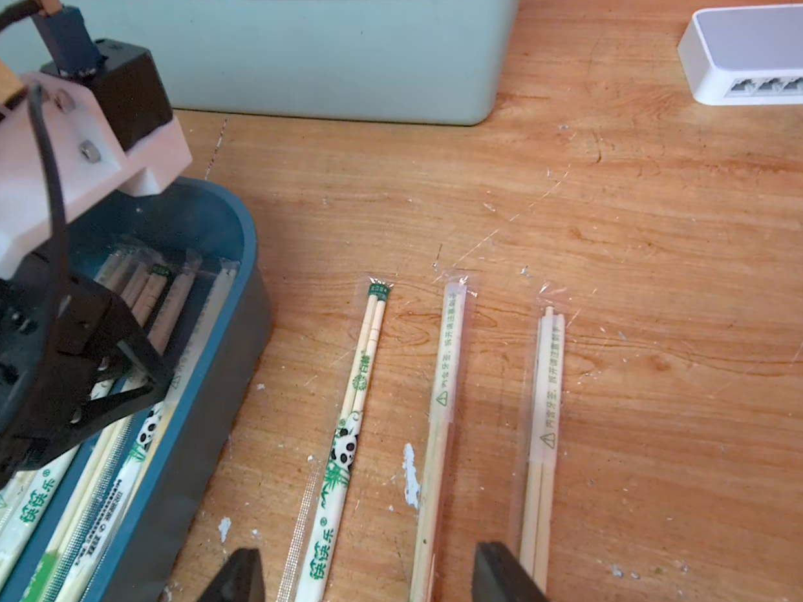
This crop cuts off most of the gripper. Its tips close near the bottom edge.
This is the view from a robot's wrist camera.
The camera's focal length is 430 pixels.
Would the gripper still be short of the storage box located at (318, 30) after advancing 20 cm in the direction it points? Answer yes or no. Yes
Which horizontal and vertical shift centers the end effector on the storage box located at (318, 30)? Left 3.3 cm and up 11.7 cm
